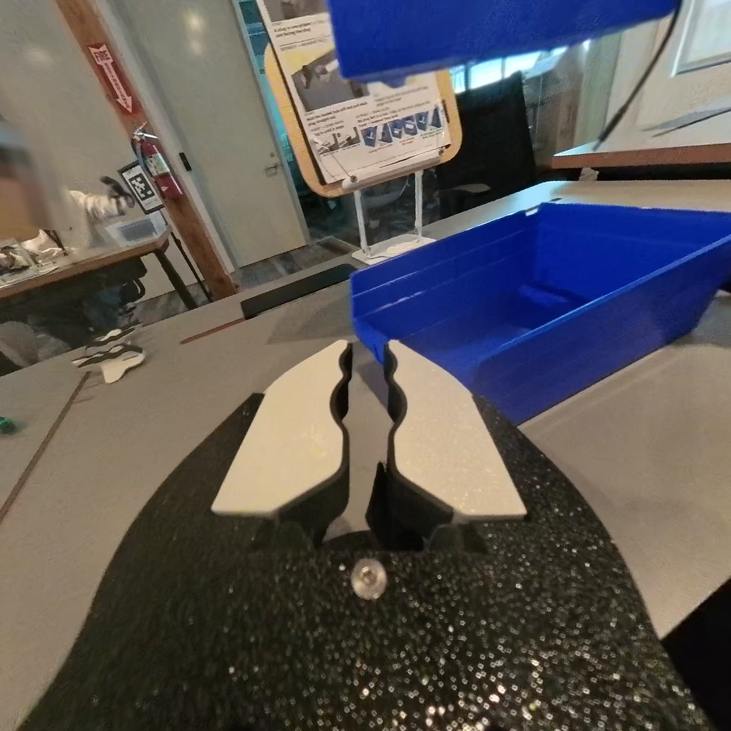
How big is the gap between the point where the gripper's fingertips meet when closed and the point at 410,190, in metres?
3.708

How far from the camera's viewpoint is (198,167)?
314.4cm

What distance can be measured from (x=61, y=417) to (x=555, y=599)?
59.3 cm

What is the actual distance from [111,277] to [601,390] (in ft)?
6.365

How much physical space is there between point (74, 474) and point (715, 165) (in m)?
1.185

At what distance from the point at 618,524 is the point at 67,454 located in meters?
0.527

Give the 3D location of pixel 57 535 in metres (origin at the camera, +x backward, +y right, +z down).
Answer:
(-0.268, -0.269, 0.149)

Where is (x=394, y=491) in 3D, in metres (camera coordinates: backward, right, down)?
(-0.072, 0.007, 0.030)

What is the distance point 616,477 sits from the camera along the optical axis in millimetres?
208

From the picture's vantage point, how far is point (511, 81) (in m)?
1.246

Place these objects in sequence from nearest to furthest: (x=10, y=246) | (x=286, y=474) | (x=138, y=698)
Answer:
(x=138, y=698), (x=286, y=474), (x=10, y=246)

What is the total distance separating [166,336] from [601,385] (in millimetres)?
674

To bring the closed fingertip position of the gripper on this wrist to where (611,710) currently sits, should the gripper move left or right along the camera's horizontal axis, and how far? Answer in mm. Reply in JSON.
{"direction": "right", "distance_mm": 30}

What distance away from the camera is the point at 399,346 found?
0.121 metres

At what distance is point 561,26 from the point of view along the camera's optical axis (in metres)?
0.247

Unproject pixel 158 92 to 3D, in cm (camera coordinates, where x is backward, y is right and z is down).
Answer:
(-278.2, -187.7, -247.8)

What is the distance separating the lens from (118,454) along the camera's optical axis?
1.113 feet

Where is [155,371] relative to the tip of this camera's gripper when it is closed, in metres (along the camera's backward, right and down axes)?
(-0.336, -0.329, 0.019)

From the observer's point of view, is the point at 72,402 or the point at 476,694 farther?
the point at 72,402

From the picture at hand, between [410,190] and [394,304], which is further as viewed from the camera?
[410,190]

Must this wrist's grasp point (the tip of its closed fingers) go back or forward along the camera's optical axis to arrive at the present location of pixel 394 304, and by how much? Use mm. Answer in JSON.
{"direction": "forward", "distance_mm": 232}

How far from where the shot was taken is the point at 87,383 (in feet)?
1.630

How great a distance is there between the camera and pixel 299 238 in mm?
3874

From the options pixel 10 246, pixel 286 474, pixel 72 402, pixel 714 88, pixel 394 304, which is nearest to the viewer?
pixel 286 474

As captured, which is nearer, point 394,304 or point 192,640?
point 192,640

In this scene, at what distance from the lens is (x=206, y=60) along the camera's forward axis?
282.1 centimetres

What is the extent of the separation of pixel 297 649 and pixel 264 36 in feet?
15.124
